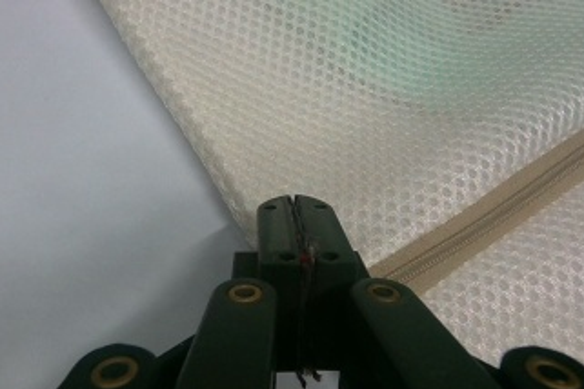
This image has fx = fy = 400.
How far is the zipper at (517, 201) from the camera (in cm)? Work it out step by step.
Actual size ≈ 1.2 cm
Edges: (504, 181), (526, 215)
Size in the image = sqrt((526 - 504)^2 + (215 - 181)^2) = 40 px
Distance from the camera = focal length * actual size / size in the image = 400 * 1.2 / 40 = 12.0 cm
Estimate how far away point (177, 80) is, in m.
0.13
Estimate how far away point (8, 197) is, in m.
0.11
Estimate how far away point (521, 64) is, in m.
0.15
